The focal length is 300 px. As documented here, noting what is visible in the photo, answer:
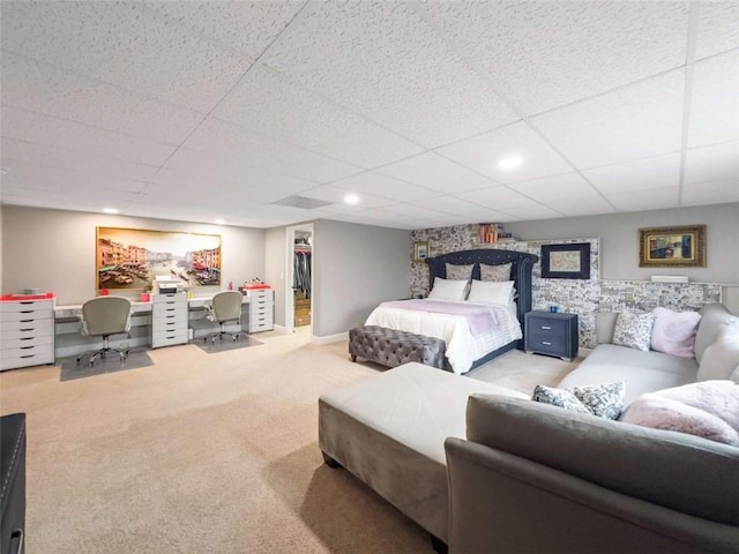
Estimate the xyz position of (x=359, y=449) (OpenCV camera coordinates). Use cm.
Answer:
(-6, 100, 174)

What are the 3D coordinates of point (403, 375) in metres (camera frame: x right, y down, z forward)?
(0.27, 0.78, 2.36)

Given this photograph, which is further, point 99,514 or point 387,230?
point 387,230

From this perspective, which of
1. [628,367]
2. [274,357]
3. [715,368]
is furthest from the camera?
[274,357]

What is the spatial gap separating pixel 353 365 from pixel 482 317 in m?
1.87

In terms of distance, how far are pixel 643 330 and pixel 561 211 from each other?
1816mm

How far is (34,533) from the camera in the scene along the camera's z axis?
151 centimetres

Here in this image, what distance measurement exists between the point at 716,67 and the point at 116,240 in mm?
6594

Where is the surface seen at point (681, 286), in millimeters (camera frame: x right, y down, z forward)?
(4000, 126, 3848)

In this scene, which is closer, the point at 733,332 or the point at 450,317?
the point at 733,332

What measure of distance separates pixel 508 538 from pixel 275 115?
212cm

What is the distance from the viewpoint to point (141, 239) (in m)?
5.07

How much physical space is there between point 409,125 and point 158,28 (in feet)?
3.87

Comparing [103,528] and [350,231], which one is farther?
[350,231]

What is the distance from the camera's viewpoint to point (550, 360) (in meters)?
4.30

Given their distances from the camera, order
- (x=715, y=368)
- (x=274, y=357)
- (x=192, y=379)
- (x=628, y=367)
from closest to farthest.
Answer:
(x=715, y=368) < (x=628, y=367) < (x=192, y=379) < (x=274, y=357)

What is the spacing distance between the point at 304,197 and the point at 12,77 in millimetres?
2442

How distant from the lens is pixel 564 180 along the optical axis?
109 inches

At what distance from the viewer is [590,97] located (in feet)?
4.70

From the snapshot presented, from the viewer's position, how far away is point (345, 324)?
18.5ft

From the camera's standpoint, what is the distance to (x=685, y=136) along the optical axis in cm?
183

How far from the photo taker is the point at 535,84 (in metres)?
1.33

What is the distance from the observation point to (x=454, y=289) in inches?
216
